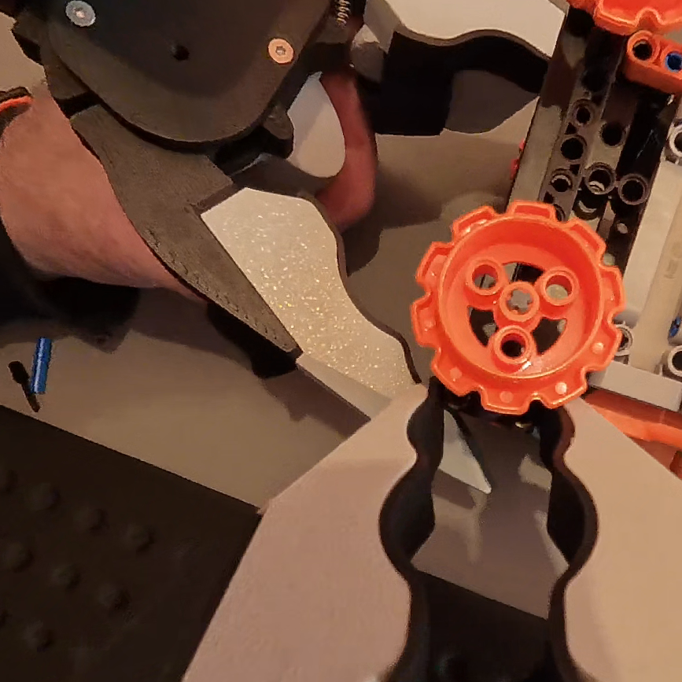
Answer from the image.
Find the distance between the surface at column 133, row 541 and the camera.
A) 15 inches B) 10 inches
B

When you look at this picture and think about how far things are from the camera, which would you say is nearer, the surface at column 156, row 568 or the surface at column 613, row 213?
A) the surface at column 613, row 213 B) the surface at column 156, row 568
A

Identify the one closer to the camera: the surface at column 234, row 436 or the surface at column 396, row 632.
A) the surface at column 396, row 632 B) the surface at column 234, row 436
A

Distance of the surface at column 487, row 168 from camera < 5.5 inches?
A) No B) Yes
A

Distance of the surface at column 396, row 632 relative to the surface at column 133, row 541?
A) 8 inches B) 4 inches
A

